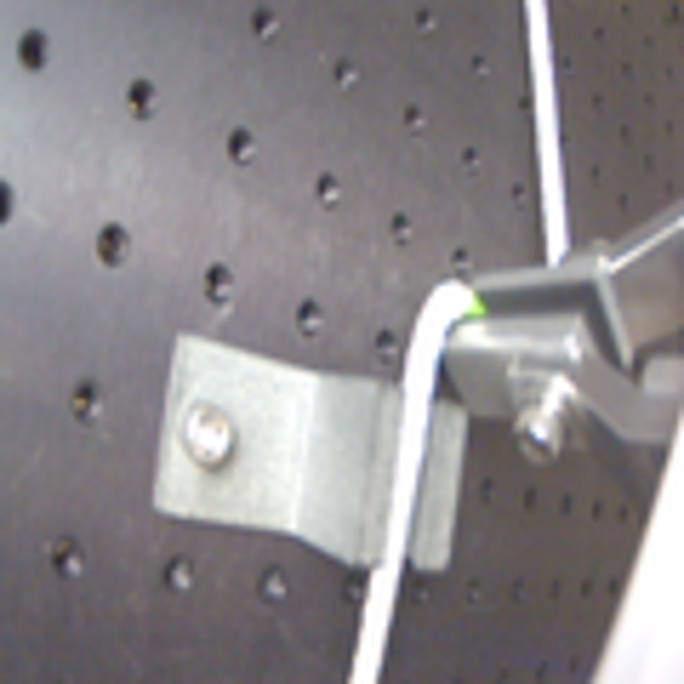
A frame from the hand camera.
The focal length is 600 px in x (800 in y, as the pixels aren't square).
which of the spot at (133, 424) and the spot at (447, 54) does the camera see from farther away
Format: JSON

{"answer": "spot at (447, 54)"}

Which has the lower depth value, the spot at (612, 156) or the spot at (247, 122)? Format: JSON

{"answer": "spot at (247, 122)"}

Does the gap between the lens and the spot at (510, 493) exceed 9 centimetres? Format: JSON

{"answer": true}

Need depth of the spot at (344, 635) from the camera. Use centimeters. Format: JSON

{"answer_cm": 14.6}

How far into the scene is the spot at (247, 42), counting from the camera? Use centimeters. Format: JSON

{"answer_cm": 13.0}

